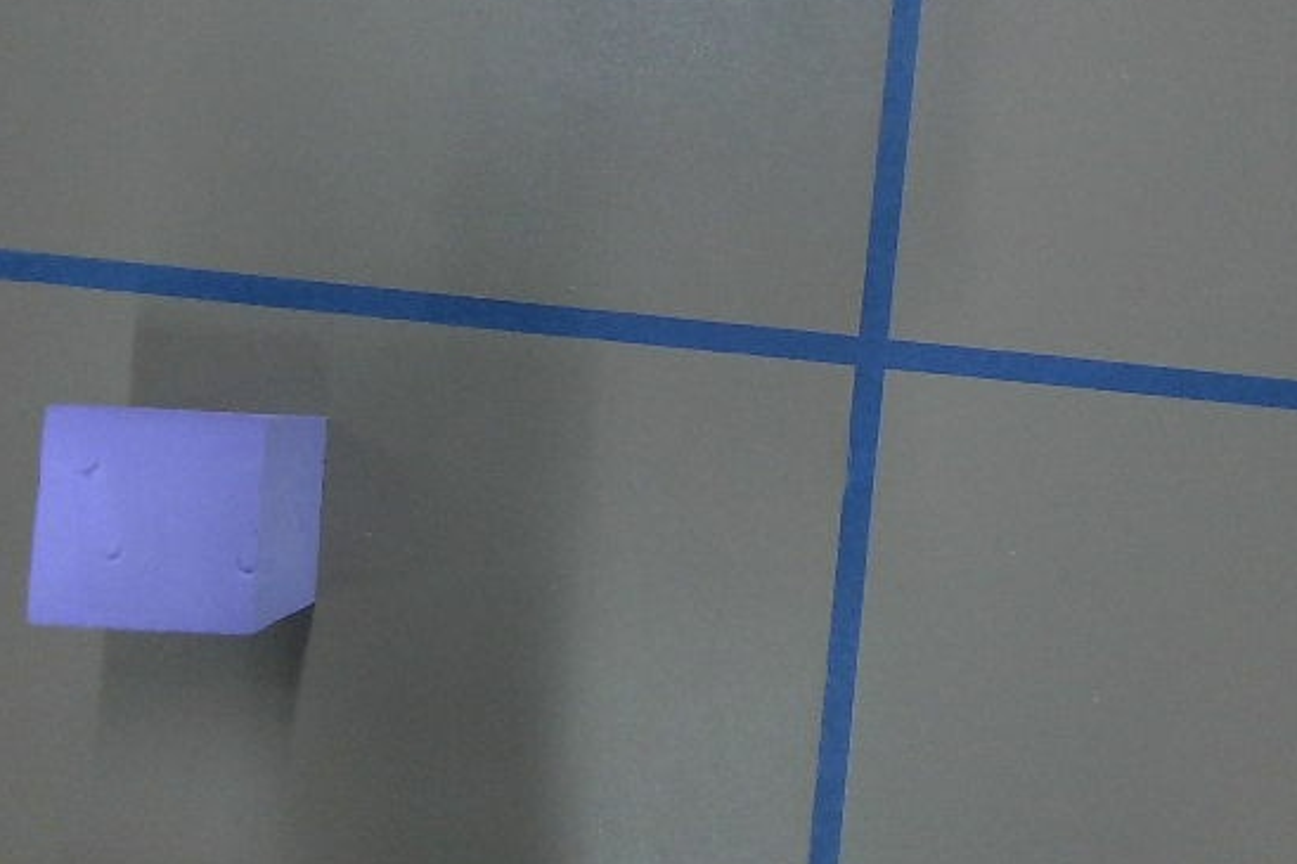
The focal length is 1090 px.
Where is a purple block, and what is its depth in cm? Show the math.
Location: (171, 519)
Edges: (33, 514), (319, 529)
Apparent size = √((319 - 33)² + (529 - 514)²) = 286 px
Real size ≈ 8.0 cm
Distance = focal length · real size / apparent size = 1090 · 8.0 / 286 = 30.5 cm
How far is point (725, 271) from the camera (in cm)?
36.9
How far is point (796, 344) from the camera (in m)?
0.369
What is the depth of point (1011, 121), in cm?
37.5
